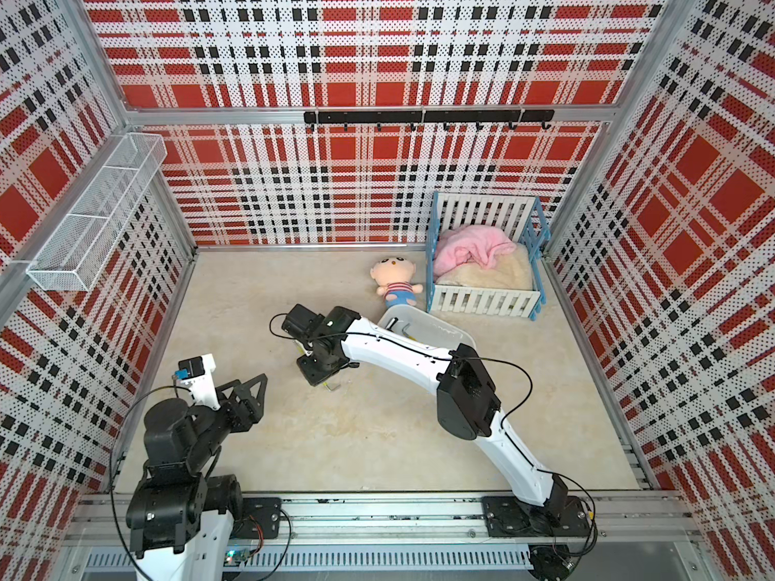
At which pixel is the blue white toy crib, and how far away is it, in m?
(484, 252), 1.015 m
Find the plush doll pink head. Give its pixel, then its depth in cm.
(393, 275), 106.8 cm
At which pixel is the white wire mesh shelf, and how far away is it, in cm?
(71, 259), 69.5 cm
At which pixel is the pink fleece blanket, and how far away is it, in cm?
(457, 243), 101.9 cm
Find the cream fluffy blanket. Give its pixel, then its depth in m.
(514, 271), 1.059 m
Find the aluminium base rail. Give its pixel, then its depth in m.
(287, 538), 0.722 m
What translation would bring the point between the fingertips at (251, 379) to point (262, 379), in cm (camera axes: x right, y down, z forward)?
2.8, -0.6, -2.8
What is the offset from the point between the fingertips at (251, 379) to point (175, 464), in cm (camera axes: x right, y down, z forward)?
-4.4, 6.0, -20.7
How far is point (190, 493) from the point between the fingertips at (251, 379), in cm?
23.6
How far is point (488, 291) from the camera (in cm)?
100.4
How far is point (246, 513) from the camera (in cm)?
75.0
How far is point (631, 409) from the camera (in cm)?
91.4
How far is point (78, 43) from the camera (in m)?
0.775
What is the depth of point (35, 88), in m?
0.677
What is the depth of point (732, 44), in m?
0.664
